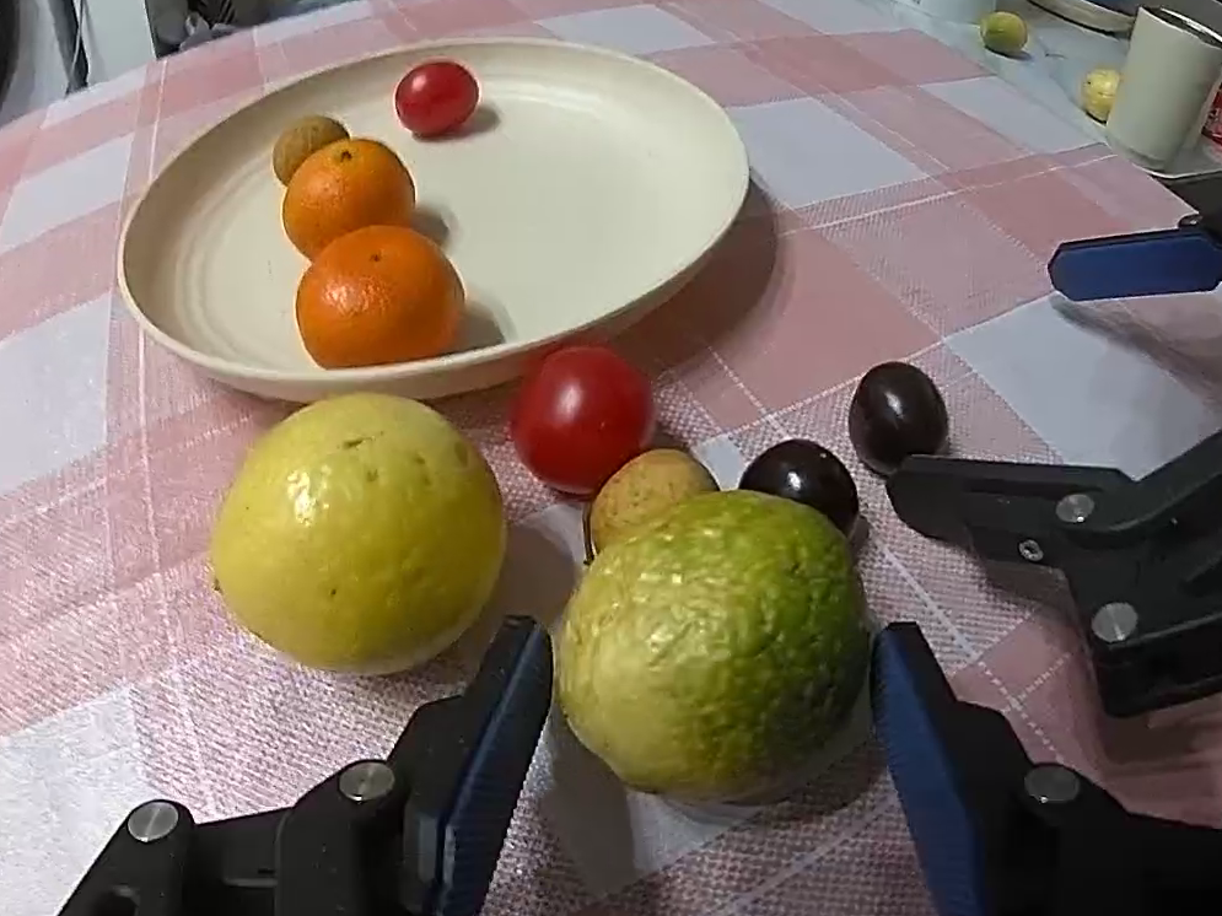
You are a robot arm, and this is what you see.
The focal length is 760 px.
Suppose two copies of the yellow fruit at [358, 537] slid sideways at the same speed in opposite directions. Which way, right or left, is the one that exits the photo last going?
right
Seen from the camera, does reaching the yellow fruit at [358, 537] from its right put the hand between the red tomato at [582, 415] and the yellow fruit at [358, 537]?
yes
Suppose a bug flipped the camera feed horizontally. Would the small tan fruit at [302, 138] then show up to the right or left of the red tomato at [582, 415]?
right
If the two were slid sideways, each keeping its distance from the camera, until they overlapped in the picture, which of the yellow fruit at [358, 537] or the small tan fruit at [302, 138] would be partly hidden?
the small tan fruit
